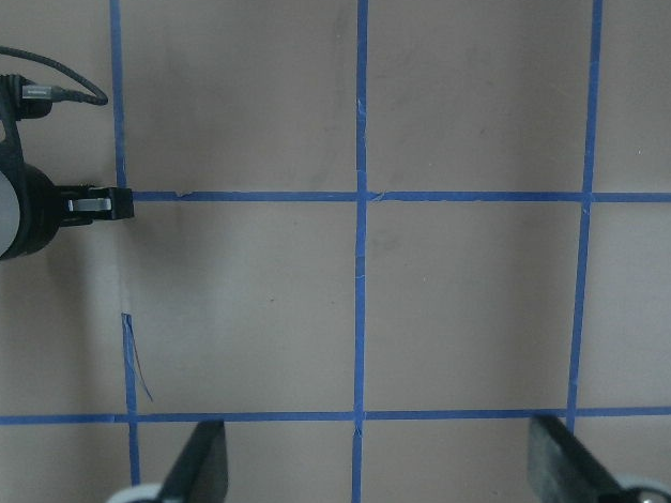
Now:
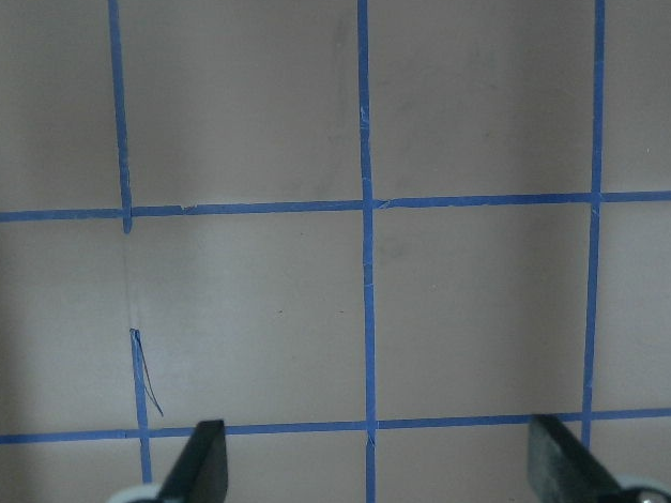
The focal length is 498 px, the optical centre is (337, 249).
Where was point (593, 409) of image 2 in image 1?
[578, 406]
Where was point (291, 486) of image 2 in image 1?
[277, 474]
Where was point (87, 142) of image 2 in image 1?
[83, 126]
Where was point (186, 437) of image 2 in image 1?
[177, 426]
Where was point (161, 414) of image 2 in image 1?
[150, 399]
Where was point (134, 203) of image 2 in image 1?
[129, 188]
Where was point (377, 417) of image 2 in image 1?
[364, 408]
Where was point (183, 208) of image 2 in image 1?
[178, 194]
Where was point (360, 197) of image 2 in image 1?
[354, 189]
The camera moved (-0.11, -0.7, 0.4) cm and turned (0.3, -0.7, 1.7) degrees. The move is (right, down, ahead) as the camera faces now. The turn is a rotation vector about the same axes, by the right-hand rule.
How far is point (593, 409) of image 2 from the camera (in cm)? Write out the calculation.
Match in image 1: (578, 406)
Lens distortion: small
Corrected for the turn = (578, 406) rotated by (-0.3, 0.7, -1.7) degrees = (591, 402)
Shift in y = 402 - 409 = -7 px, too small to triangulate
Depth by eye: about 55.0 cm
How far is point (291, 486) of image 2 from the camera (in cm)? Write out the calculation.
Match in image 1: (277, 474)
Lens distortion: small
Corrected for the turn = (277, 474) rotated by (-0.3, 0.7, -1.7) degrees = (290, 478)
Shift in y = 478 - 486 = -8 px, too small to triangulate
Depth by eye: about 55.4 cm
